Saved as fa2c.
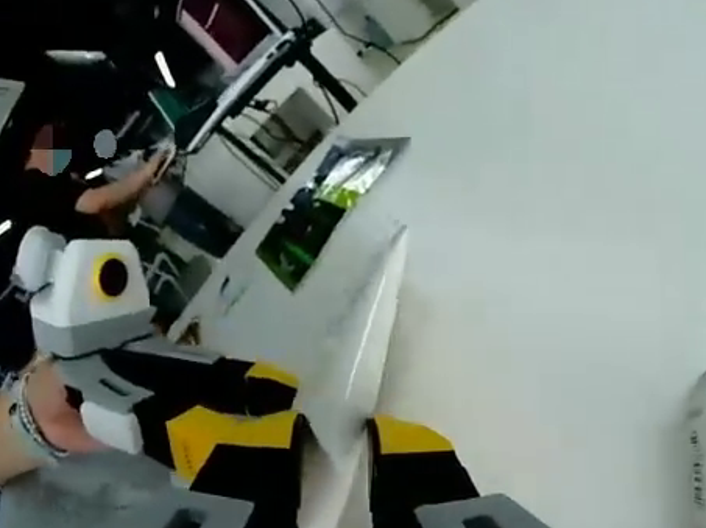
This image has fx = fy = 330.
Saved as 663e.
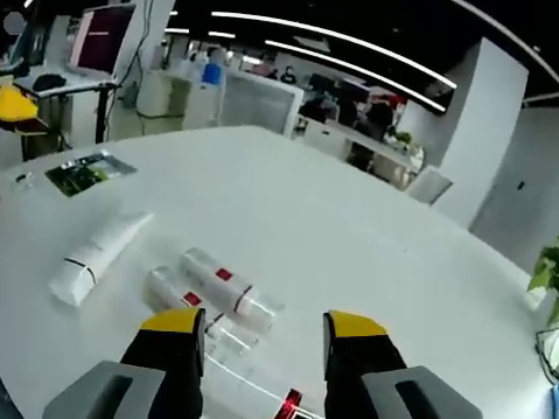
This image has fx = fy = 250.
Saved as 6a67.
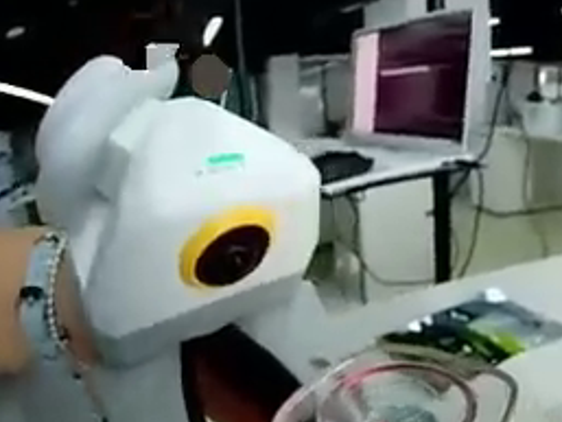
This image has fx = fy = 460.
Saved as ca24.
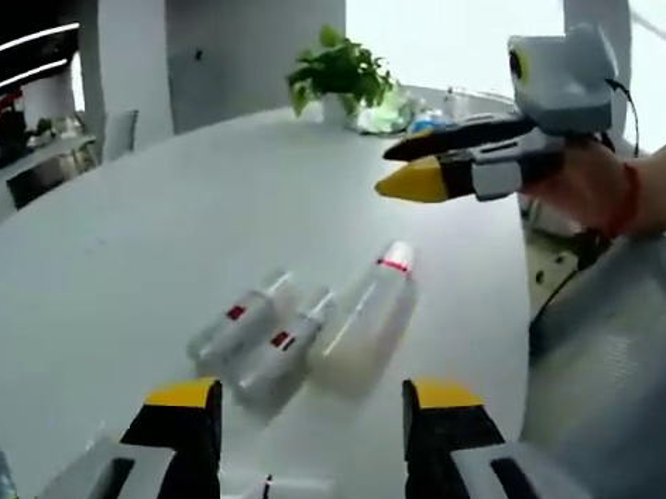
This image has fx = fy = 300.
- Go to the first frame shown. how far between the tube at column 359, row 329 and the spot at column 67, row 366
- 15.0 cm.
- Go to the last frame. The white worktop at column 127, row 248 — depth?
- 36.5 cm.
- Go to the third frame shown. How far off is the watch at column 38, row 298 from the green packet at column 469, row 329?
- 36.8 cm.
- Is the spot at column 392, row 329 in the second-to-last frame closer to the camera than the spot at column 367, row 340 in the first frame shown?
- No.
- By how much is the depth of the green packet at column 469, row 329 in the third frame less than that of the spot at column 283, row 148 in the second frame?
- 49.8 cm.
